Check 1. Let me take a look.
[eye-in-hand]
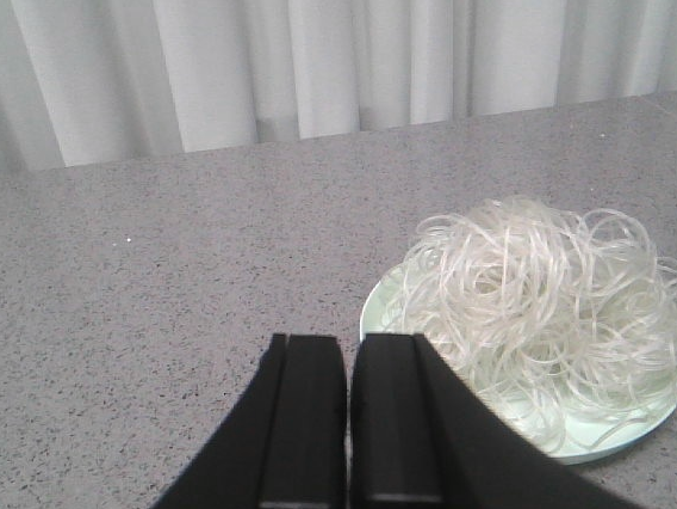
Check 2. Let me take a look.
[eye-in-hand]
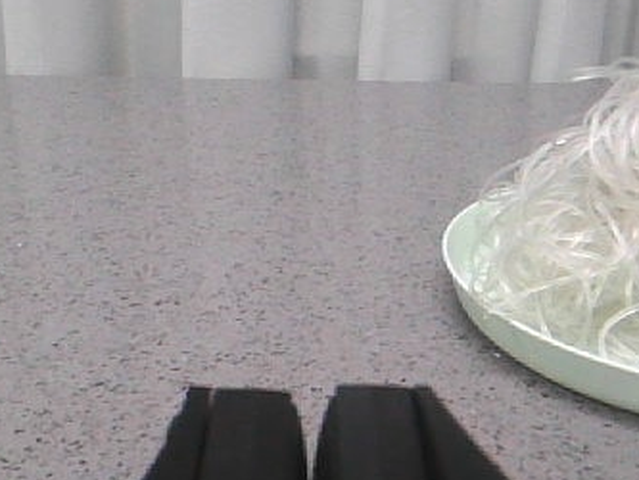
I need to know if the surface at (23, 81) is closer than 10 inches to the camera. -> no
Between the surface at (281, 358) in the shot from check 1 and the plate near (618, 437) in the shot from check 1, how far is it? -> 9.6 inches
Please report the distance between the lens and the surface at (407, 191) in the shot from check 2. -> Around 18.7 inches.
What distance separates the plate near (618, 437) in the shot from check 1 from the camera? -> It's roughly 11.3 inches from the lens.
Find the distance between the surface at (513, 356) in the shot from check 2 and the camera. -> 12.3 inches, roughly.
